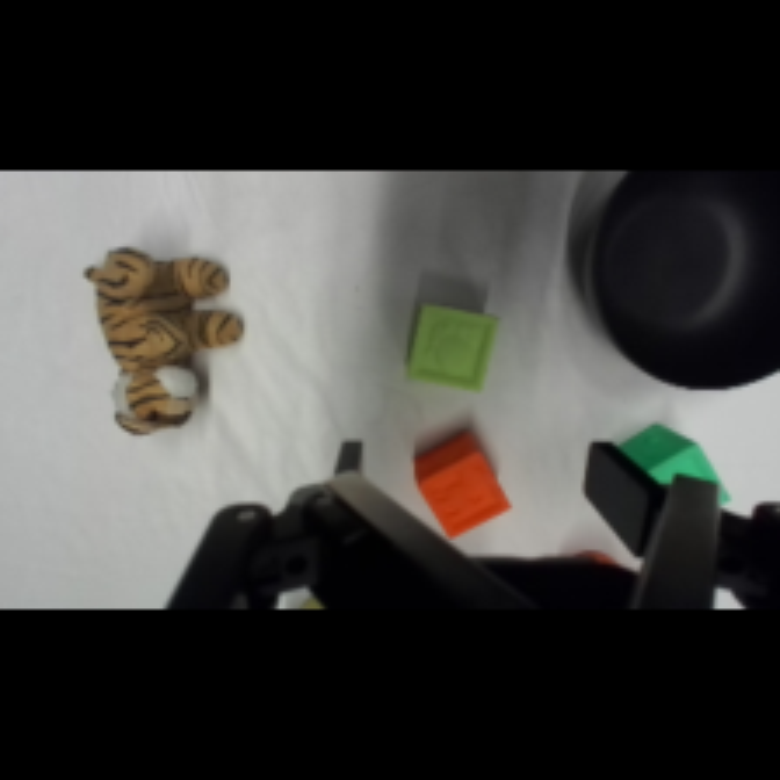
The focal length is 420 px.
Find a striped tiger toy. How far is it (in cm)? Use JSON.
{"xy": [151, 329], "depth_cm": 28.3}
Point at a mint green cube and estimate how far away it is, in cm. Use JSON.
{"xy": [450, 346], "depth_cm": 30.2}
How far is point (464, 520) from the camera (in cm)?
32.9
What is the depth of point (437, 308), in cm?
29.5
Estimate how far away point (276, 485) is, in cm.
37.8
